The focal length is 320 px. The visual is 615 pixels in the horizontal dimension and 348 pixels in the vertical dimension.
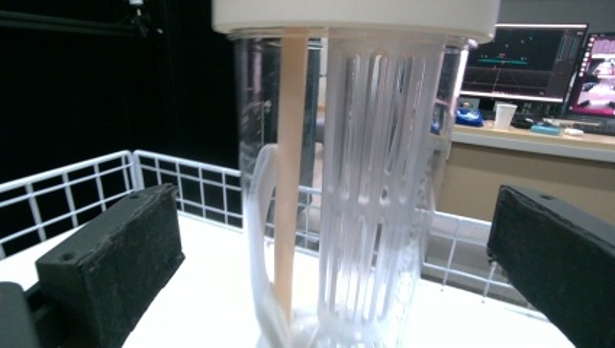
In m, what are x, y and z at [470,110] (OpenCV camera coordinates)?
(0.813, -0.312, 1.560)

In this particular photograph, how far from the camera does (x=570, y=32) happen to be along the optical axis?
145.0cm

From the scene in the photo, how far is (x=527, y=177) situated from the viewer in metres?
1.313

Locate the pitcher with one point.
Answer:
[356, 189]

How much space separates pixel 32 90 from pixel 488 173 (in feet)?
5.657

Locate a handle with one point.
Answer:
(261, 238)

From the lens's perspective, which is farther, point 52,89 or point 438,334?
point 52,89

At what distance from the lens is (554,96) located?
5.031 ft

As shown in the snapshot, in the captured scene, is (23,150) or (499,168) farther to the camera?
(499,168)

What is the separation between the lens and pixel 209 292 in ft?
0.649

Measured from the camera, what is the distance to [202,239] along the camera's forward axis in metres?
0.253

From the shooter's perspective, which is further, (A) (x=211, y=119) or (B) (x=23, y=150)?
(A) (x=211, y=119)

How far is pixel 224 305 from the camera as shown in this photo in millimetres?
188

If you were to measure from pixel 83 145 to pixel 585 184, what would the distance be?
1927 millimetres

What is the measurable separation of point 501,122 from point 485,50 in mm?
442

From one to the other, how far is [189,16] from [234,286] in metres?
1.312

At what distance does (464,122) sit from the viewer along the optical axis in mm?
1420

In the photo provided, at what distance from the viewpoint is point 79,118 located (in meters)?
1.130

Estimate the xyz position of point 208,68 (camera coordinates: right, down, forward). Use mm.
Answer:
(-407, -432, 1295)
